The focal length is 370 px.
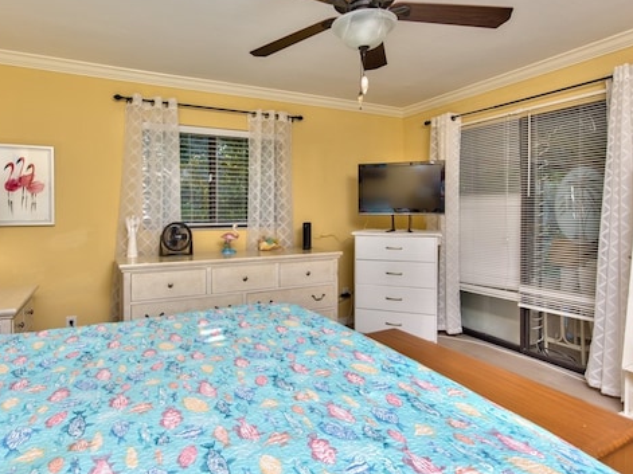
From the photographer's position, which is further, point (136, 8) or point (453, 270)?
point (453, 270)

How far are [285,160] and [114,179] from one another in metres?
1.58

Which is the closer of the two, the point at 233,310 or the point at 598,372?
the point at 233,310

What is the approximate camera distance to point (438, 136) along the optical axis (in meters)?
4.02

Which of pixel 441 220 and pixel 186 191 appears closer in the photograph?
pixel 186 191

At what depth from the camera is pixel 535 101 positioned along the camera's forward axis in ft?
10.9

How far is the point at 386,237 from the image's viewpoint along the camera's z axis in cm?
360

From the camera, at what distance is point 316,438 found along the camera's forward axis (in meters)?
0.99

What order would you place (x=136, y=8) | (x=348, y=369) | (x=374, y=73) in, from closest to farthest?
(x=348, y=369), (x=136, y=8), (x=374, y=73)

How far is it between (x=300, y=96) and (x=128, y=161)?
1.82 m

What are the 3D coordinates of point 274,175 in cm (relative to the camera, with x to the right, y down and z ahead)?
(-43, -62, 368)

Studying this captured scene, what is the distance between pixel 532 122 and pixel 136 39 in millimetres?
3245

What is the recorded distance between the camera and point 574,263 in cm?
315

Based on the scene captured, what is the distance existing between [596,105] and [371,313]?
2.43m

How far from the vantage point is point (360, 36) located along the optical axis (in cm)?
156

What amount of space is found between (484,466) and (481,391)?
35.1 inches

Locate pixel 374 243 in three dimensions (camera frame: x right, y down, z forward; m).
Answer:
(0.53, 0.06, 3.65)

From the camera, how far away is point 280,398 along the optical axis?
1195mm

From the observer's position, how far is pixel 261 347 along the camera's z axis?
5.30 feet

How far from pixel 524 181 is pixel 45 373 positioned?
3661mm

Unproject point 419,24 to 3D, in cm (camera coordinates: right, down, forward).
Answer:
(64, -135, 241)

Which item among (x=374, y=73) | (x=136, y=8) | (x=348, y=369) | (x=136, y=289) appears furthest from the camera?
(x=374, y=73)

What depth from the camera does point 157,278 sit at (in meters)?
2.70
